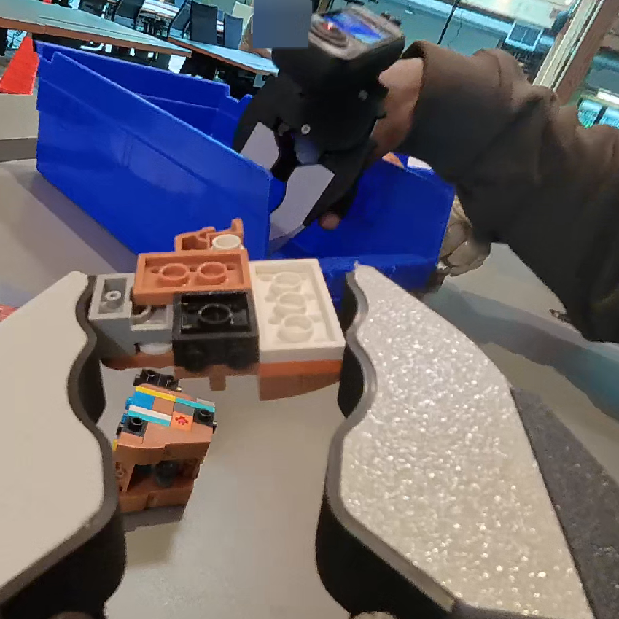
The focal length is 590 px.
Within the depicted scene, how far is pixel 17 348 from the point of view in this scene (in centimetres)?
9.4

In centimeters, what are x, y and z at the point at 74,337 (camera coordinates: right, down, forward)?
(-4.2, 0.5, 9.8)

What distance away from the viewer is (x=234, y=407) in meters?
0.290

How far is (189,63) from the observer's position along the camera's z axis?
422.4 centimetres

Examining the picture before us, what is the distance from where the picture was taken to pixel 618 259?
0.459m

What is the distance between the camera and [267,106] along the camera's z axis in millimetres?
408

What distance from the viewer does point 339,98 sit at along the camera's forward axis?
1.289ft

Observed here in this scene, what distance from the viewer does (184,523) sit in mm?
214

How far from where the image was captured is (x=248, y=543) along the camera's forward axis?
21.8cm

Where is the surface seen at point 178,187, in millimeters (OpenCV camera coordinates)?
(-84, -76, 356)

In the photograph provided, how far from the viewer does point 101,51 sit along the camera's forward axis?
2.899 metres

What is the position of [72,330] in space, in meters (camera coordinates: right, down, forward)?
(-0.043, 0.004, 0.099)
